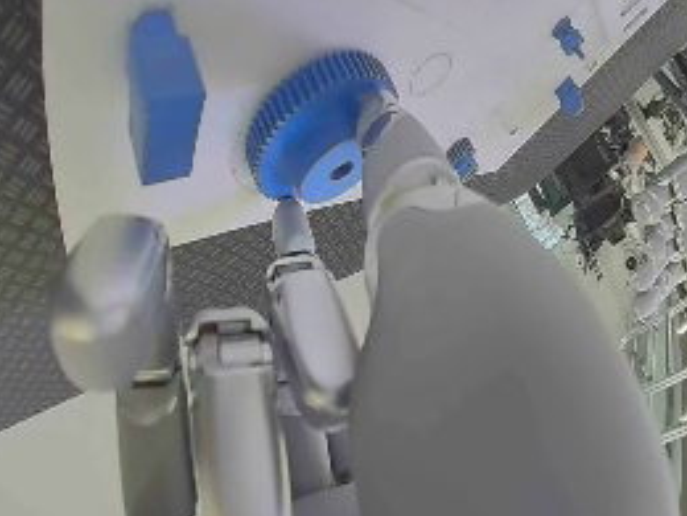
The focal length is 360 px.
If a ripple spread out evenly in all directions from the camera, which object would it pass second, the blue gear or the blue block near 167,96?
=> The blue gear
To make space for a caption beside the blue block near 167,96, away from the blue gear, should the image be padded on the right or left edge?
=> Left
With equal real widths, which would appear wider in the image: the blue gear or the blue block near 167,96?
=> The blue block
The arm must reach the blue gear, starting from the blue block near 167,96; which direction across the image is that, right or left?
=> Right
